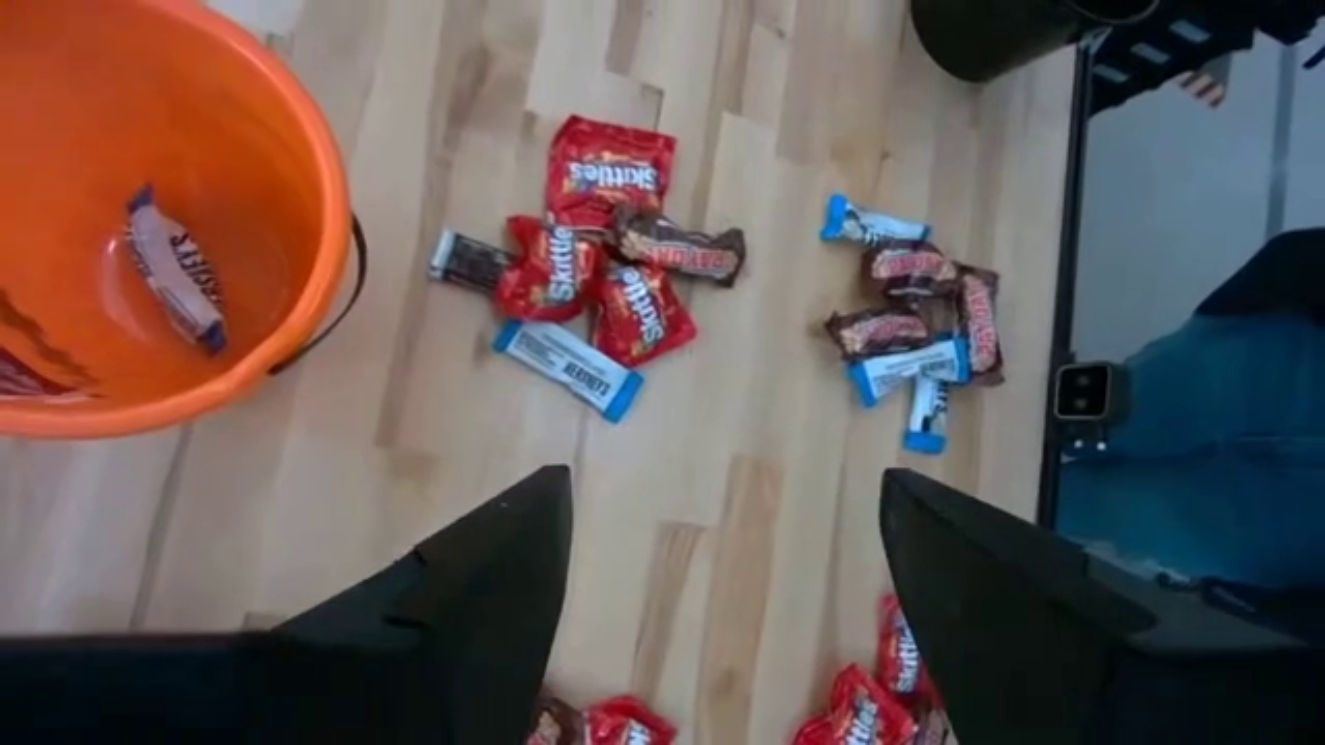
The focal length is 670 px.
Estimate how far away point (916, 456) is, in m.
0.503
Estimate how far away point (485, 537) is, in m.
0.078
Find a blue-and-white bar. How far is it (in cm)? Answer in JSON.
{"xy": [177, 259], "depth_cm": 33.5}
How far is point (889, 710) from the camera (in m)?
0.454
